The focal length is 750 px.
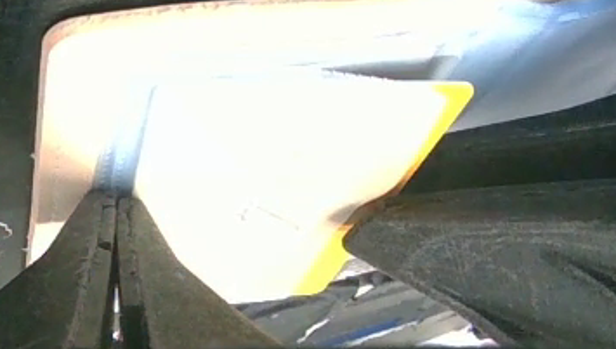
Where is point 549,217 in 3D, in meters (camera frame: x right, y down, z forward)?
(0.041, 0.007, 0.146)

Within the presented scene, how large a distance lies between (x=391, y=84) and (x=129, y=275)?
6.5 cm

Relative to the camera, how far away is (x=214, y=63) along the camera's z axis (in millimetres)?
120

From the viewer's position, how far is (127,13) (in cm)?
10.5

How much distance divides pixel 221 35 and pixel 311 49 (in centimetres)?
1.9

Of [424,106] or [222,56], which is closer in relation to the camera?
[222,56]

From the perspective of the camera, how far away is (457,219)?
0.151 m

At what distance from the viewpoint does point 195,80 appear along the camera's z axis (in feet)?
0.397

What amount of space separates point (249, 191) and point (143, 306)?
6.5cm

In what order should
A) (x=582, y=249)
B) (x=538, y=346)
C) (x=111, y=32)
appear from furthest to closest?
(x=582, y=249) → (x=111, y=32) → (x=538, y=346)

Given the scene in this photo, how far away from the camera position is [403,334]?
15.96 inches

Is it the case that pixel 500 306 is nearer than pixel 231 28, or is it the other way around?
pixel 231 28

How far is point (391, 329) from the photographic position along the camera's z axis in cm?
39.6

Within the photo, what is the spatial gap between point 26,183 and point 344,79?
0.060 meters

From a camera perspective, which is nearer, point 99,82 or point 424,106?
point 99,82

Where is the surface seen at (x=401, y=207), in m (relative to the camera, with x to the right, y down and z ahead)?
(0.017, 0.006, 0.158)

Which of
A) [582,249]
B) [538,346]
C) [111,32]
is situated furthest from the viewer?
[582,249]

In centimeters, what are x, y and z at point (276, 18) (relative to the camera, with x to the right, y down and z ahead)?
(-0.5, -2.5, 12.0)

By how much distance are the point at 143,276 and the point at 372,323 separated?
0.949 feet

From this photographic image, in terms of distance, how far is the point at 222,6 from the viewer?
0.373 ft

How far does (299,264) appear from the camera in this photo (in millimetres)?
184

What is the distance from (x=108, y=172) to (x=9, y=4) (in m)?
0.047

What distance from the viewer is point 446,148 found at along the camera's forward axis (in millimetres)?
165
